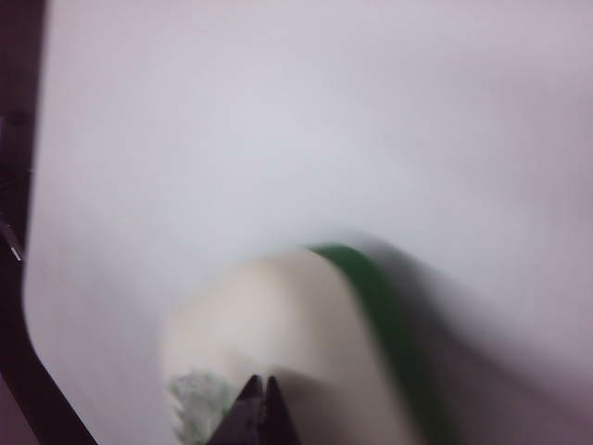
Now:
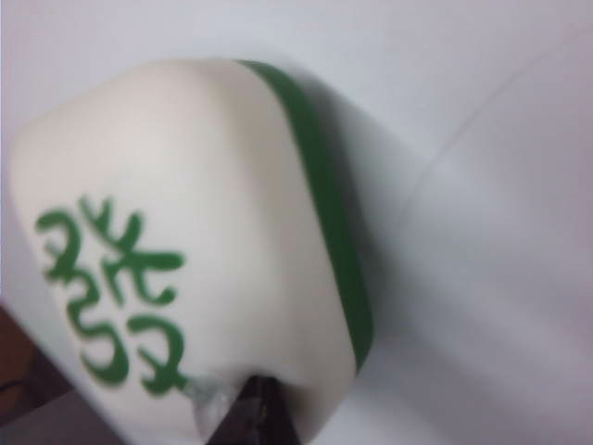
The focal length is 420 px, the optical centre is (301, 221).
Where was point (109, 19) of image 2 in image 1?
[187, 222]
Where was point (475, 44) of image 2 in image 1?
[454, 200]
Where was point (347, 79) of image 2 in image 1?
[363, 239]
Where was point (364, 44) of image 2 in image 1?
[370, 213]
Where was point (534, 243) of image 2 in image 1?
[558, 361]
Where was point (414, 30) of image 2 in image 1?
[405, 197]
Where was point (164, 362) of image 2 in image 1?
out of view
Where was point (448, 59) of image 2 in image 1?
[437, 214]
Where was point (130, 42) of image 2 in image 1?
[202, 235]
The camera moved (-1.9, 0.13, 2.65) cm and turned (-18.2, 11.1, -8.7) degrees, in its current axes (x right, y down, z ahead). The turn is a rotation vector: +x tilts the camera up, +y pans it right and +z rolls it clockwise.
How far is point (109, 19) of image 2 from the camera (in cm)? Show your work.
Same point in image 1: (187, 222)
Lens distortion: small
Without the rotation = (187, 222) rotated by (18.2, -11.1, 8.7) degrees = (95, 51)
Shift in y = 51 - 19 = 32 px
Pixels from centre = 51 - 221 = -170 px
Depth = (focal length · move down - pixels from centre · move ahead) / shift = (420 · 0.13 - (-170) · 2.65) / 32 = (54.6 - (-450.5)) / 32 = 505.1 / 32 = 15.8 cm
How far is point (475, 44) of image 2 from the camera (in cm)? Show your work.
Same point in image 1: (454, 200)
Lens distortion: small
Without the rotation = (454, 200) rotated by (18.2, -11.1, 8.7) degrees = (384, 83)
Shift in x = 384 - 475 = -91 px
Pixels from centre = 384 - 301 = 83 px
Depth = (focal length · move right - pixels from centre · move ahead) / shift = (420 · (-1.9) - 83 · 2.65) / (-91) = (-798 - 219.95) / (-91) = -1017.95 / (-91) = 11.2 cm
